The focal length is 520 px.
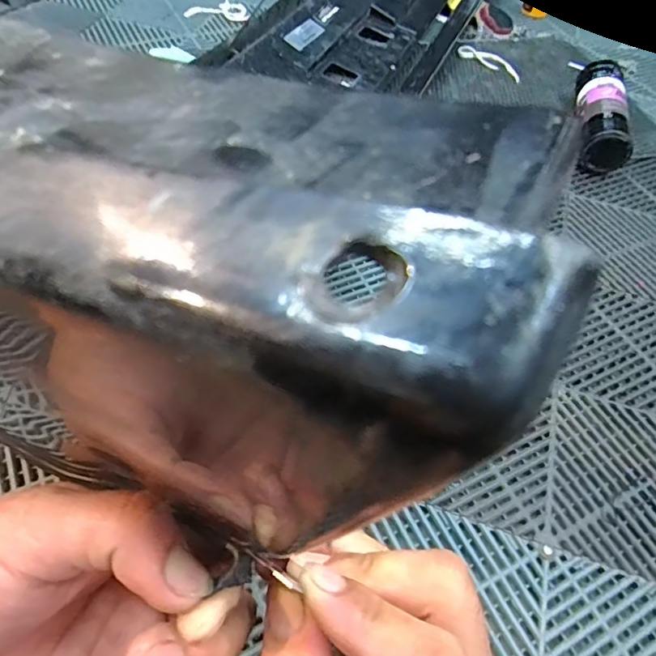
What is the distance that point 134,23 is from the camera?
1.08m

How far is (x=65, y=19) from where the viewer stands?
1.06 m

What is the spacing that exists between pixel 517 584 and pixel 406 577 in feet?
1.34

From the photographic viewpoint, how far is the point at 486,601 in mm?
496

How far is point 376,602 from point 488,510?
43.4cm

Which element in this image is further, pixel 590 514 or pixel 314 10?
pixel 314 10

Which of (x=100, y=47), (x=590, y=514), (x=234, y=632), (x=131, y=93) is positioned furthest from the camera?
(x=100, y=47)

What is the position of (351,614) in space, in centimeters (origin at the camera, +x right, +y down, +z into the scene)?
(0.7, 8.4, 15.2)

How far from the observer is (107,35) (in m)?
1.04

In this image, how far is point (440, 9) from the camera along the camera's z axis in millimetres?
1185

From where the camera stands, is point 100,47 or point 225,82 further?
point 100,47

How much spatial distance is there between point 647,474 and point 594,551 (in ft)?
0.38

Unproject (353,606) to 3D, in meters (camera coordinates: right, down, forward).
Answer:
(0.008, 0.082, 0.154)

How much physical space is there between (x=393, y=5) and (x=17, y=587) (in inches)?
51.29

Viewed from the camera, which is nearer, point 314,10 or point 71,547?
point 71,547

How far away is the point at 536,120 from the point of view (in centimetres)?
97.6

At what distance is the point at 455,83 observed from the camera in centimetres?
101.4

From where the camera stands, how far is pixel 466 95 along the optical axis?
1007mm

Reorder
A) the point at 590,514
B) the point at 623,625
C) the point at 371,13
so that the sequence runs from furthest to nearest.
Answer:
the point at 371,13 → the point at 590,514 → the point at 623,625

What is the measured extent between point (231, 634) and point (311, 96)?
93.3 cm

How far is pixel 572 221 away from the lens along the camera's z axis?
84.4 centimetres

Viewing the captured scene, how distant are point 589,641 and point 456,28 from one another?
113.3 centimetres

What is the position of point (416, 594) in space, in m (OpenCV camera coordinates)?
(0.028, 0.085, 0.166)
